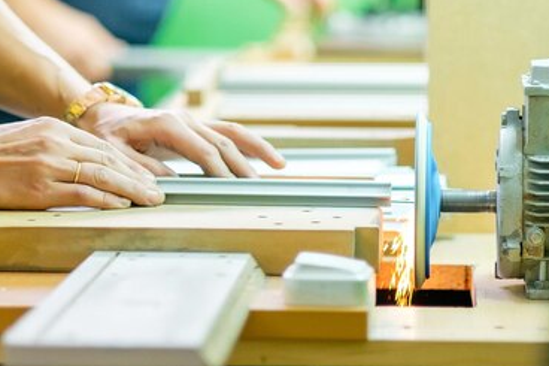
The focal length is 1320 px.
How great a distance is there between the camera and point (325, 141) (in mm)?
1992

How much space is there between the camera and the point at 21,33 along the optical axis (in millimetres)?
1848

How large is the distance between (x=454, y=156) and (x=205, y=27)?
3.02 meters

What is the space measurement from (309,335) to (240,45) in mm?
3803

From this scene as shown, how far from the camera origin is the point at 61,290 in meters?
1.09

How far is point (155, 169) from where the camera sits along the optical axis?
157cm

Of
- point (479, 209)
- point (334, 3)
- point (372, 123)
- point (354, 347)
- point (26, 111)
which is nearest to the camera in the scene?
point (354, 347)

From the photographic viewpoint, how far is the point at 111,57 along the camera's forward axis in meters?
3.17

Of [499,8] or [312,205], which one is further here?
[499,8]

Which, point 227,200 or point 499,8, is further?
point 499,8

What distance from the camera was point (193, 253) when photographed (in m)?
1.28

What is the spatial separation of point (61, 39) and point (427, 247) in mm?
2021

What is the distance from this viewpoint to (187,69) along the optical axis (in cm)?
313

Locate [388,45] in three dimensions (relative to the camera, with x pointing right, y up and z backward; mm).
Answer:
(322, 387, -3712)

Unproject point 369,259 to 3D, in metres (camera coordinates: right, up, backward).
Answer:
(0.10, -0.08, -1.32)

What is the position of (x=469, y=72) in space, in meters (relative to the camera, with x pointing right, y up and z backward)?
(0.29, 0.16, -1.96)

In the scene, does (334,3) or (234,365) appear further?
(334,3)

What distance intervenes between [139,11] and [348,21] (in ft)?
2.22

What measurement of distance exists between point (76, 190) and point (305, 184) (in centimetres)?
27

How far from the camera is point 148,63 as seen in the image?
10.5 feet

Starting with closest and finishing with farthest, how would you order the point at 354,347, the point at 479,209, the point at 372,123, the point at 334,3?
the point at 354,347 → the point at 479,209 → the point at 372,123 → the point at 334,3

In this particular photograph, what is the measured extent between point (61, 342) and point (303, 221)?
45 cm

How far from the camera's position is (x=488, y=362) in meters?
1.15
